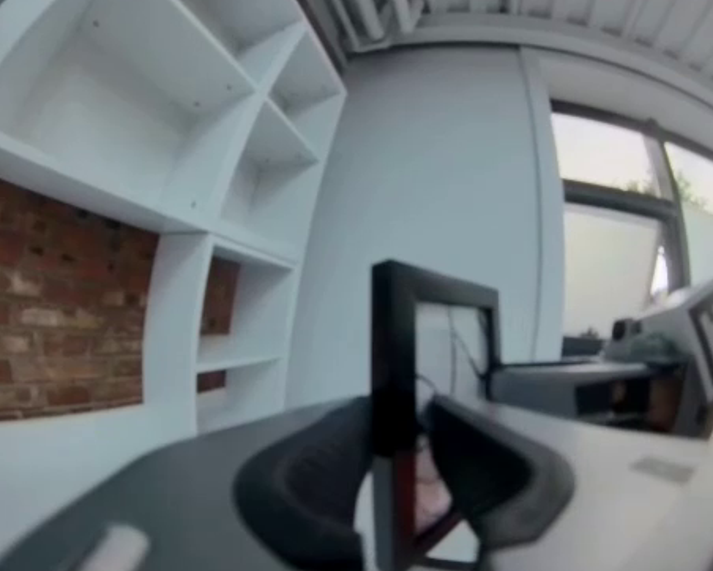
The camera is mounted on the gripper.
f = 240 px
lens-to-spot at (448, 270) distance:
0.85m
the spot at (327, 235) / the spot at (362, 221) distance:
0.17m
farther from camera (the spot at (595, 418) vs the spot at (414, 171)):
the spot at (414, 171)
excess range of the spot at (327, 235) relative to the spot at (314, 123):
0.32m
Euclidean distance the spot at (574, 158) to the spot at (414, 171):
1.26m
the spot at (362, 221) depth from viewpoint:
1.01m
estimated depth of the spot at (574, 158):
1.07m
